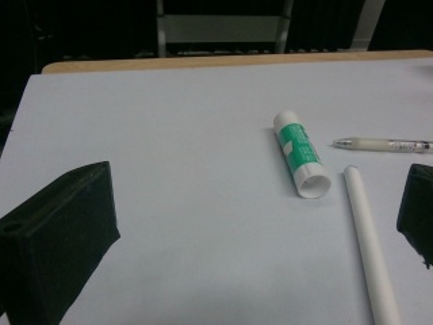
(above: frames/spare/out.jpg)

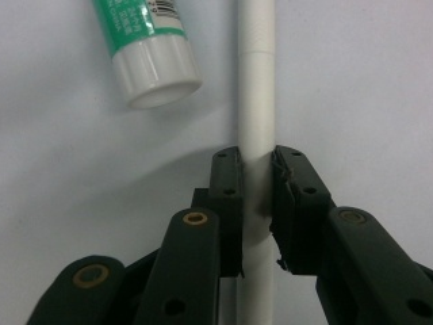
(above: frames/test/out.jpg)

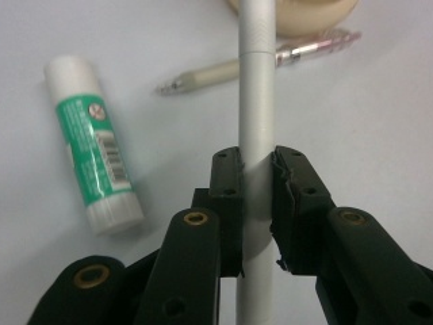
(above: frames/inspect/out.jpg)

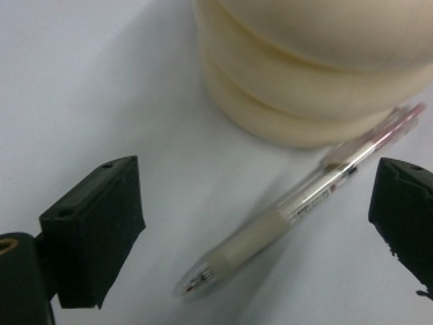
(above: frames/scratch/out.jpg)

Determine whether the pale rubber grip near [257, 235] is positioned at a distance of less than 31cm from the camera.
Yes.

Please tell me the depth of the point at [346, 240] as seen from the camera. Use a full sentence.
Relative to the camera, the point at [346, 240] sits at a depth of 13.5cm.

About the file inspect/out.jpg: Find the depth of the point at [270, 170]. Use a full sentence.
The point at [270, 170] appears at a camera distance of 9.0cm.

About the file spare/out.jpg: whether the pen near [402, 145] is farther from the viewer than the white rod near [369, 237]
Yes.

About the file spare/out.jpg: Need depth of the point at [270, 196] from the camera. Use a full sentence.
The estimated depth of the point at [270, 196] from the camera is 22.2cm.

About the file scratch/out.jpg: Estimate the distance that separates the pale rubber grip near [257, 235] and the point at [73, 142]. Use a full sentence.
In the real scene, the pale rubber grip near [257, 235] and the point at [73, 142] are separated by 10.1cm, point to point.

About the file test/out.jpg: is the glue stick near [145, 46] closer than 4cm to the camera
No.

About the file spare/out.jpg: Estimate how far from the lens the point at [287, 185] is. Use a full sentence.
The point at [287, 185] has a depth from the camera of 23.5cm.

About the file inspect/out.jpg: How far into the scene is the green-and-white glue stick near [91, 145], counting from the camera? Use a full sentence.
The camera depth at the green-and-white glue stick near [91, 145] is 14.6cm.

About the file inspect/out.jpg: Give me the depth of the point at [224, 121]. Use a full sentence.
Seen from the camera, the point at [224, 121] lies at a depth of 18.3cm.

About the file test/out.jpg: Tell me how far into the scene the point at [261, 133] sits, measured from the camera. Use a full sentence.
From the lens, the point at [261, 133] is about 8.7cm away.

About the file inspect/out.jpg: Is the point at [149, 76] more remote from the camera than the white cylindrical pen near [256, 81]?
Yes.

